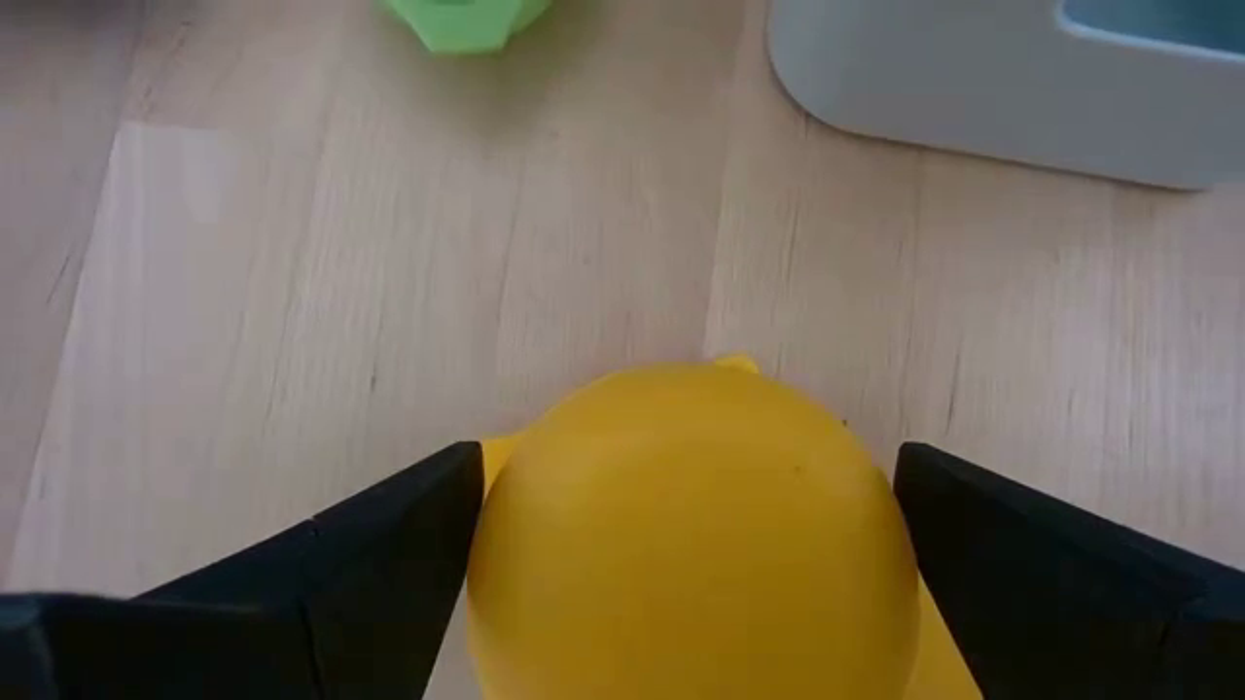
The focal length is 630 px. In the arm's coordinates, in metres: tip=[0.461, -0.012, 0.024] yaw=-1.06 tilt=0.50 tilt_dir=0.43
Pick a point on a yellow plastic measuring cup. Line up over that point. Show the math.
Yellow plastic measuring cup: at (695, 525)
Spot straight below the gripper: (686, 466)
Error right in the picture ≈ -0.001 m
Error up in the picture ≈ -0.008 m
Picture right, in the arm's axes = (cos(yaw), sin(yaw)) = (cos(-1.06), sin(-1.06)) = (0.489, -0.872)
Picture up, in the arm's axes = (-sin(yaw), cos(yaw)) = (0.872, 0.489)
Move = error right × picture right + error up × picture up = -0.001 × (0.489, -0.872) + (-0.008) × (0.872, 0.489) = (-0.007, -0.003) m
Goal = tip + move = (0.461, -0.012) + (-0.007, -0.003) = (0.454, -0.015) m
Distance to move = √((-0.007)² + (-0.003)²) = 0.008 m
Lined up to begin with (within 0.02 m)? 0.008 < 0.02, so yes
